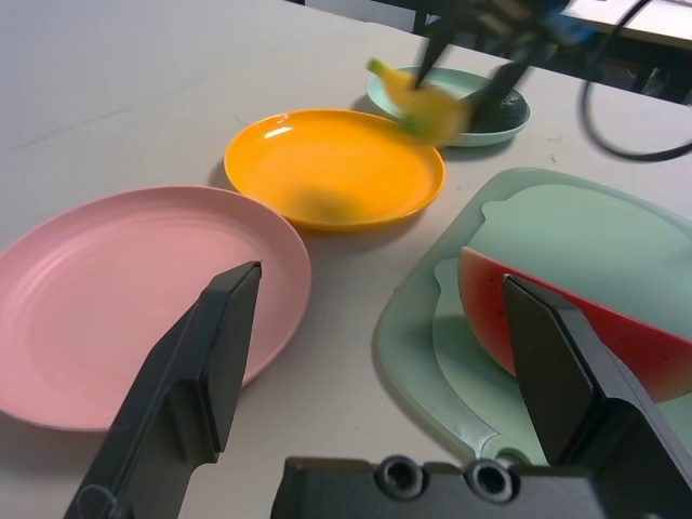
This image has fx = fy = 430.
Tell me the distance from the viewpoint to the spot at pixel [8, 382]. [centimetres]
about 21.5 centimetres

From where the camera is, is the spot at pixel [294, 78] the more distant one compared to the spot at pixel [681, 171]? Yes or no?
yes

Could you check if the spot at pixel [354, 118] is closer to the camera than 30 centimetres? Yes or no?
no

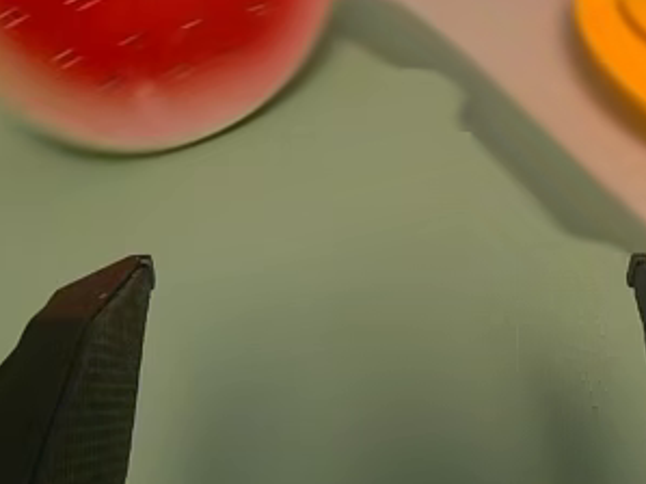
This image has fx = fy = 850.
Tell me the distance from the viewpoint to the spot at pixel [564, 338]. [centimetres]
about 22.4 centimetres

From where the camera is, is the spot at pixel [396, 444] the more distant one compared to the spot at pixel [299, 210]? Yes or no?
no

Could you check if the spot at pixel [526, 126] is closer to the camera than 45 centimetres? Yes or no?
yes

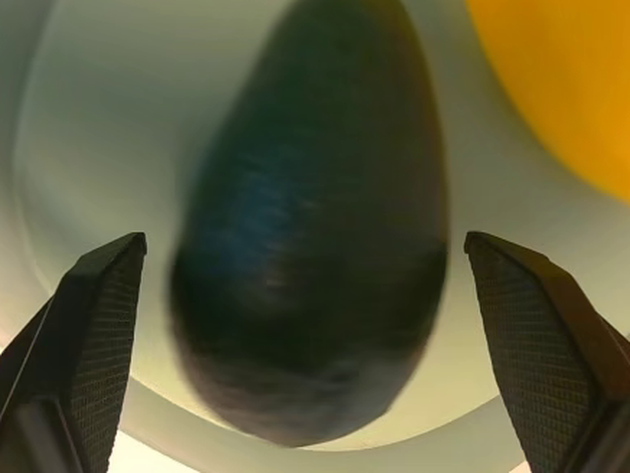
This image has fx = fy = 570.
Tell me the distance from the viewpoint to the spot at pixel [163, 413]. [centimetres]
about 17.5 centimetres

Could you check if the spot at pixel [537, 303] is closer to the camera than 18 centimetres? Yes or no?
yes

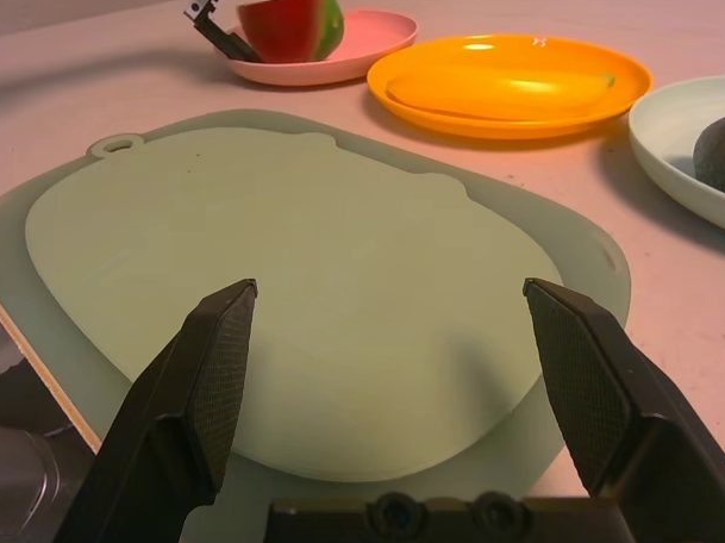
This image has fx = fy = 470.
Tell me the distance from the viewpoint to the spot at pixel [416, 154]. [centimetres]
about 30.1 centimetres

Could you check if the spot at pixel [110, 484] is closer to the camera than 10 centimetres? Yes or no?
yes

